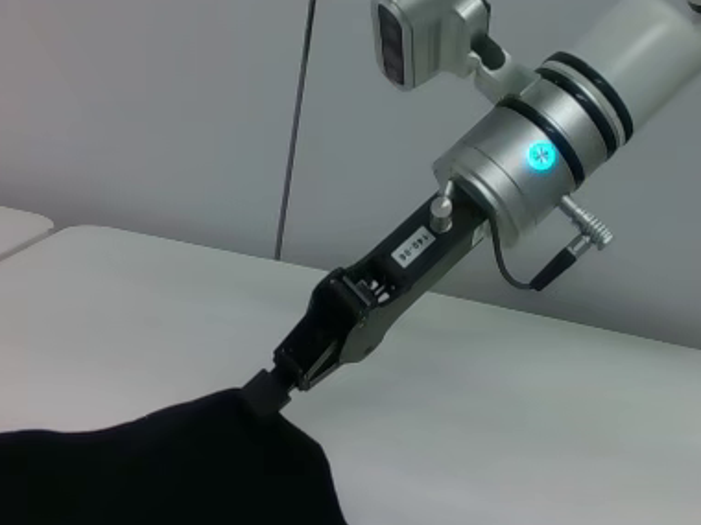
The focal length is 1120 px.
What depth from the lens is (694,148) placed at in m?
0.831

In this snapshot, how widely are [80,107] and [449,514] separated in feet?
1.641

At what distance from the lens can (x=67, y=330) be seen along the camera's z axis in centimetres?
67.6

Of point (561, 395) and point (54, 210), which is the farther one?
point (54, 210)

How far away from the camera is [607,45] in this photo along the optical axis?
54.0cm

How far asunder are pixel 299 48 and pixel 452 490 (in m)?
0.413

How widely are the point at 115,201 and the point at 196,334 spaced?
244 mm

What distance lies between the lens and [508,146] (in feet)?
1.717

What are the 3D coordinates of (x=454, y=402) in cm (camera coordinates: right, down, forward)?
(6.1, 8.3, 66.4)

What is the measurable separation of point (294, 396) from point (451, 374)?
0.118m

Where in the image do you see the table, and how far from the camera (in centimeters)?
[69, 330], 67.7 centimeters

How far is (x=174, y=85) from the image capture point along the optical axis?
87.4 cm

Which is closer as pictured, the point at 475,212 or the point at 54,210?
the point at 475,212

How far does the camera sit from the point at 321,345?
0.536m

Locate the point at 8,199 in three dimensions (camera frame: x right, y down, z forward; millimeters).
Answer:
(-277, -51, 918)

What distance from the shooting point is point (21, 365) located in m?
0.621

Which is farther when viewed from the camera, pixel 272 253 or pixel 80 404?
pixel 272 253

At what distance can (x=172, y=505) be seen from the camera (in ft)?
1.584
